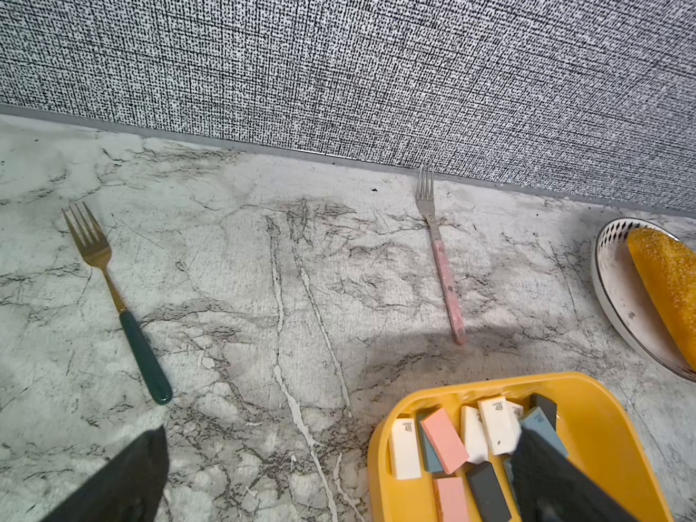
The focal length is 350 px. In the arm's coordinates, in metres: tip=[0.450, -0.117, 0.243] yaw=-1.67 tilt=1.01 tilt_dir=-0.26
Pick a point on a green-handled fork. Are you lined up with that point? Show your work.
Green-handled fork: pixel (121, 302)
Spot straight below the gripper: (260, 457)
Gap right in the image ≈ -0.134 m
Gap up in the image ≈ 0.110 m
Image right, in the arm's axes = (cos(yaw), sin(yaw)) = (cos(-1.67), sin(-1.67)) = (-0.099, -0.995)
Image up, in the arm's axes = (-sin(yaw), cos(yaw)) = (0.995, -0.099)
Move = gap right × image right + gap up × image up = -0.134 × (-0.099, -0.995) + 0.110 × (0.995, -0.099) = (0.123, 0.122) m
Target = tip + move = (0.450, -0.117) + (0.123, 0.122) = (0.573, 0.005) m
Distance to move = √(0.123² + 0.122²) = 0.173 m
Lined up (within 0.02 m)? 0.173 ≥ 0.02, so no
